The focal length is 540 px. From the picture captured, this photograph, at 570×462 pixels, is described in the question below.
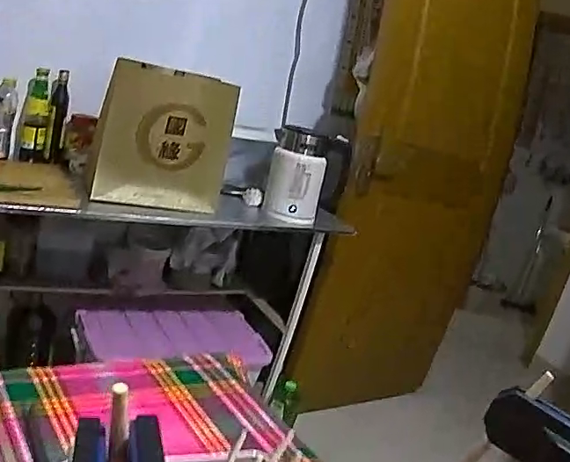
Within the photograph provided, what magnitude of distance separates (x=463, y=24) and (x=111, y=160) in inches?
48.33

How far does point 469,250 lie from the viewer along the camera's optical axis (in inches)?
82.68

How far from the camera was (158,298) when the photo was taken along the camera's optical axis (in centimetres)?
165.1

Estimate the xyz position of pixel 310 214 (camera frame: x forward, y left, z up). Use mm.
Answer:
(1426, -69, 43)

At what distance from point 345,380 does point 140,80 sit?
1.289 metres

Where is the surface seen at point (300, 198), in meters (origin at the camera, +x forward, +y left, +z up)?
(1.389, -0.041, 0.081)

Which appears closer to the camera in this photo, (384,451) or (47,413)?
(47,413)

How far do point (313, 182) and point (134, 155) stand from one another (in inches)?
18.56

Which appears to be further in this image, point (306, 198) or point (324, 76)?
point (324, 76)

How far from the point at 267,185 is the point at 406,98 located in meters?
0.534

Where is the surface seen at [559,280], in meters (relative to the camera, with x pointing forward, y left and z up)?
(2.938, -1.674, -0.233)

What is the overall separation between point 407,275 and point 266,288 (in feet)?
1.716

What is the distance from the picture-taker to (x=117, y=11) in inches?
55.44

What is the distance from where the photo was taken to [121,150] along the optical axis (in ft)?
3.687

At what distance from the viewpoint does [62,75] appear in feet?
4.416

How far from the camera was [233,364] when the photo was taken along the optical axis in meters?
0.732

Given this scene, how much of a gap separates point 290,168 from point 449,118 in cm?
69.9

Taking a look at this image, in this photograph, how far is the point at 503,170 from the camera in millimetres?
2053

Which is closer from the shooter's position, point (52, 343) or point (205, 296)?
point (52, 343)

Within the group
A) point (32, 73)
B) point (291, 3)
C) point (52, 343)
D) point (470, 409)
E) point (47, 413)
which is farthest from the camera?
point (470, 409)

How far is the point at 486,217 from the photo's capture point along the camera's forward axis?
209.5 cm

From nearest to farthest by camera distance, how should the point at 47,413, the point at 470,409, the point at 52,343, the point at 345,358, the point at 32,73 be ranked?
the point at 47,413, the point at 32,73, the point at 52,343, the point at 345,358, the point at 470,409

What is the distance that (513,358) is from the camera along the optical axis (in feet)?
10.043
